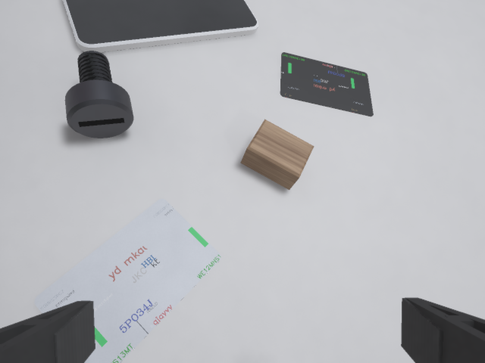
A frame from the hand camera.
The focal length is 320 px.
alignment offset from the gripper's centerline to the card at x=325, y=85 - right by 7.1 centimeters / up by 11.7 centimeters
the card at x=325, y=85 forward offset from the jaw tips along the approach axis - 19.6 centimeters
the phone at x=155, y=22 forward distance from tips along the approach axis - 17.5 centimeters
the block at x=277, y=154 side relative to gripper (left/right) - right
